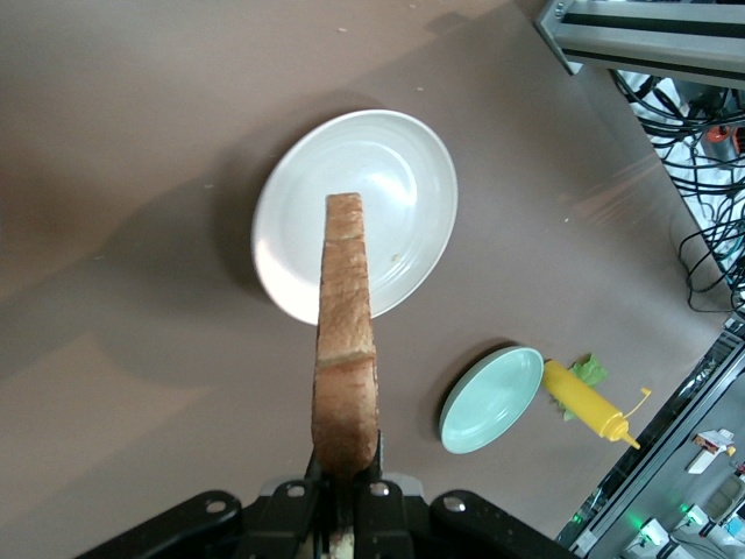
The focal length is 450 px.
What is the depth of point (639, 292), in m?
0.855
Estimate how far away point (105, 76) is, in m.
0.269
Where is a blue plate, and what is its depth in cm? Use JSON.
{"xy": [492, 395], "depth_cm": 71.8}
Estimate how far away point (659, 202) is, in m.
0.717
